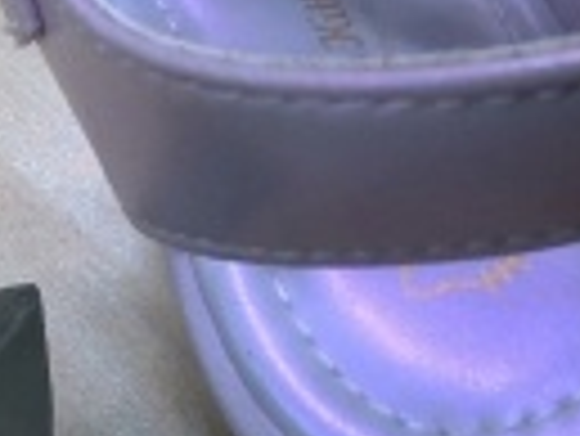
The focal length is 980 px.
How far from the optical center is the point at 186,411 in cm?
10.5

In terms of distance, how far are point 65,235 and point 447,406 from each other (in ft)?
0.17

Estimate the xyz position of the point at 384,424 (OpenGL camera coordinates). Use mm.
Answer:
(9, -19, -89)

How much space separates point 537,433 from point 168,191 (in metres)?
0.04

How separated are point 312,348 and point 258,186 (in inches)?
1.28

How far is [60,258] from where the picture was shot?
0.12 meters

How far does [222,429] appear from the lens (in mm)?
104

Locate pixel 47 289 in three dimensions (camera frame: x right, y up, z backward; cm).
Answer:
(-2.8, -0.8, -11.5)

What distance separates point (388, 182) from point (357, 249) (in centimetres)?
1.1

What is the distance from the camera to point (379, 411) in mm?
90

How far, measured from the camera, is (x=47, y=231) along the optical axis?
119 millimetres

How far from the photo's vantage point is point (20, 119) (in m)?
0.13

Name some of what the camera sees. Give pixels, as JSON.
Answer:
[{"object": "matching lilac sandal", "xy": [406, 150]}]

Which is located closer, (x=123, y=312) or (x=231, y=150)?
(x=231, y=150)

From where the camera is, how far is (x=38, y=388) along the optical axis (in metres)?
0.09

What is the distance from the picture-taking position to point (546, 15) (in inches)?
4.03
